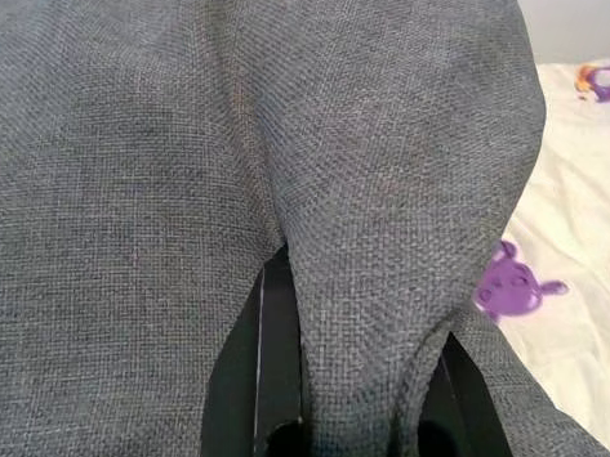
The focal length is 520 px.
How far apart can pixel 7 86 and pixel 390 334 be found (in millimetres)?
100

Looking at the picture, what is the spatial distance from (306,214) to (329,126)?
1.7 cm

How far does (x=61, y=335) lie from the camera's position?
9.7cm

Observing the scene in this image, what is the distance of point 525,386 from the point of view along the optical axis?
0.277 feet

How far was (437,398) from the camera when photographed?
70 millimetres

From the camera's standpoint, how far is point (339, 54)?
101 millimetres

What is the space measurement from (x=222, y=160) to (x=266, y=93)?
0.054 ft

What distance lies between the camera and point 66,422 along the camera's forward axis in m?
0.093

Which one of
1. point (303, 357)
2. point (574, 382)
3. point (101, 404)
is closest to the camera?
point (303, 357)

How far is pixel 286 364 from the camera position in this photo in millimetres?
71

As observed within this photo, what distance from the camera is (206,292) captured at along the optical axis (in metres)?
0.102

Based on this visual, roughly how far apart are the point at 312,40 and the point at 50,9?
6.7 centimetres

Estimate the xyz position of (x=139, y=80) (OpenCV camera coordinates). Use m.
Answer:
(-0.036, -0.032, 0.108)

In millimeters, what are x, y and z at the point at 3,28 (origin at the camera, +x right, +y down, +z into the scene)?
(-74, -49, 121)

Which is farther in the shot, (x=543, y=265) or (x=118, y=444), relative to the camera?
(x=543, y=265)

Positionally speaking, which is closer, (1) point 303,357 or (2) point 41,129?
(1) point 303,357

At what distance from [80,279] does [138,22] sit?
0.202 ft

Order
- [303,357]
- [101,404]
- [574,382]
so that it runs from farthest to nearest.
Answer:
1. [574,382]
2. [101,404]
3. [303,357]

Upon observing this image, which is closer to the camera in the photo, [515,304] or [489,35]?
[489,35]

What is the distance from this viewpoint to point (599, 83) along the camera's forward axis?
2.379 ft

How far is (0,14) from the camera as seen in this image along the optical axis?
0.405 feet

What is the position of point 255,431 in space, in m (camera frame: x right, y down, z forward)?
(-0.006, 0.024, 0.064)
